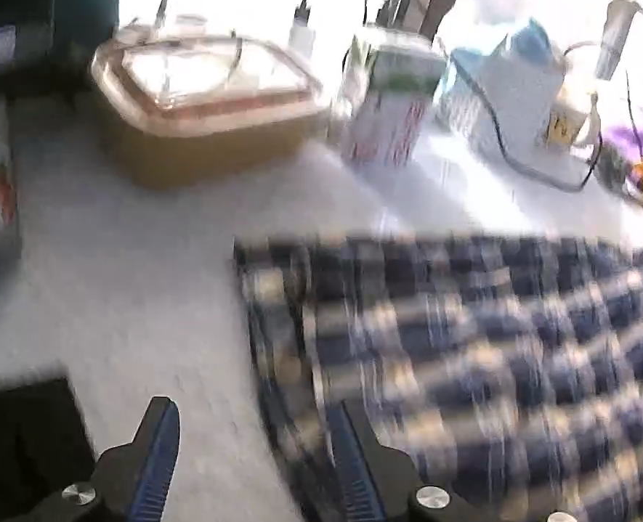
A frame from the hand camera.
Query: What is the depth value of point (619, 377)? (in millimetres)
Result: 239 mm
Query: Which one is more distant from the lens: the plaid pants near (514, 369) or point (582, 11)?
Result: point (582, 11)
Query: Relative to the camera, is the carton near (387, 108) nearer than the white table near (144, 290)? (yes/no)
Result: no
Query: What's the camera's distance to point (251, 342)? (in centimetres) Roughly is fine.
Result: 21 cm
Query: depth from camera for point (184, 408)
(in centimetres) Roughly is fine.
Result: 19 cm
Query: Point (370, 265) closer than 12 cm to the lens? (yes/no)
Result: no
